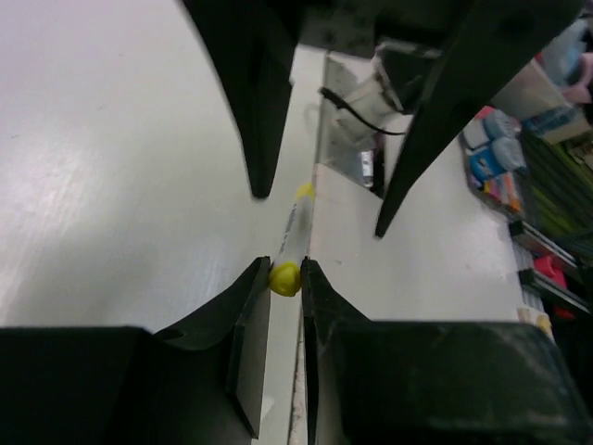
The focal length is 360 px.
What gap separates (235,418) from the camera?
0.236 feet

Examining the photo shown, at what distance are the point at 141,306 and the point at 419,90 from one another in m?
0.359

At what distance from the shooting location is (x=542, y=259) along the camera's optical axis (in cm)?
77.6

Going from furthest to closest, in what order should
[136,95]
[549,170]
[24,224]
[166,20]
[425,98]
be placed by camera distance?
[549,170] → [166,20] → [136,95] → [24,224] → [425,98]

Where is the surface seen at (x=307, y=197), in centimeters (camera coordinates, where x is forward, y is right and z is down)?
(20.9, 0.4, -1.4)

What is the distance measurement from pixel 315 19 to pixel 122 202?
22.8 centimetres

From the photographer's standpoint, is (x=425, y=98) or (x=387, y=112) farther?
(x=387, y=112)

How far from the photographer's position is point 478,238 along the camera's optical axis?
655 millimetres

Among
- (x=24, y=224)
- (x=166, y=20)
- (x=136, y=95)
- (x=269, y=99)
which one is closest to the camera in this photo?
(x=269, y=99)

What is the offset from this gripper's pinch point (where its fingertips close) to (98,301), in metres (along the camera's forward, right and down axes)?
(0.111, -0.139, 0.038)

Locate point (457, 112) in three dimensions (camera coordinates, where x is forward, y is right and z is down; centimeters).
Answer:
(11.5, 5.0, -3.5)

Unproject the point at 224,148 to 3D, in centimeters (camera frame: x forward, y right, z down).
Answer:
(37.8, -7.8, -7.7)

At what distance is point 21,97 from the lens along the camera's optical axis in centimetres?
27.6

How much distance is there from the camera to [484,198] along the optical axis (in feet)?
2.374

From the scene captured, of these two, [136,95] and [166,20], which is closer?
[136,95]

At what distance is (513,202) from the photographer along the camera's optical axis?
2.513 feet

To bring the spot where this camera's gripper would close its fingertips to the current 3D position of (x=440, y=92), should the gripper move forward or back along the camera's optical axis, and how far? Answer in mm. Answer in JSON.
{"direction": "back", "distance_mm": 40}

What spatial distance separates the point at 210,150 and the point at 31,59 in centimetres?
15.8

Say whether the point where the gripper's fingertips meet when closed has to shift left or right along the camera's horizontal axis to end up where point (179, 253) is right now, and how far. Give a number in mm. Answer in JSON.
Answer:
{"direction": "left", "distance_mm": 96}

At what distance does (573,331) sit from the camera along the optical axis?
0.871 metres

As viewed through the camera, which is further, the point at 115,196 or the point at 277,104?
the point at 115,196

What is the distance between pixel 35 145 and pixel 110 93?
0.082m

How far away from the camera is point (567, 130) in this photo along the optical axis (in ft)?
13.502

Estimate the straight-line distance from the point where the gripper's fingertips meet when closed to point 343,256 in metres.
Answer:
0.282

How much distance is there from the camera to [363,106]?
1.557 feet

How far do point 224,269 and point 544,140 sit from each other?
192.84 inches

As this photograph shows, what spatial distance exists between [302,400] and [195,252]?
16.6 cm
